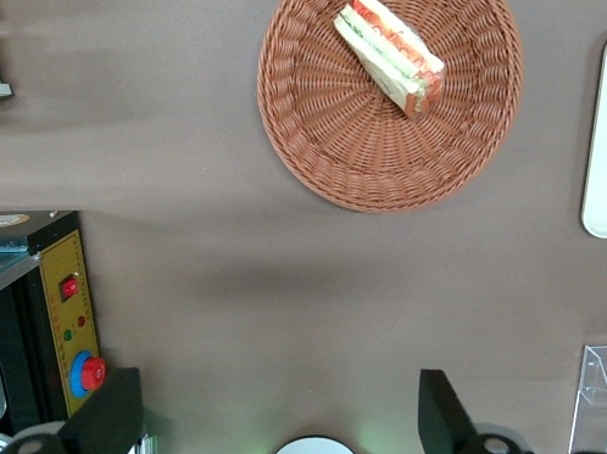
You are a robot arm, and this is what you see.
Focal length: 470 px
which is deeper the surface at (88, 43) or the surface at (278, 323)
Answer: surface at (278, 323)
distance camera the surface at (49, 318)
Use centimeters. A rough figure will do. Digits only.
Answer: 54
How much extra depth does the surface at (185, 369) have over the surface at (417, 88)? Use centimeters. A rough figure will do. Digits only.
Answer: 24
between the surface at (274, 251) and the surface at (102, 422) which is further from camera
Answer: surface at (274, 251)
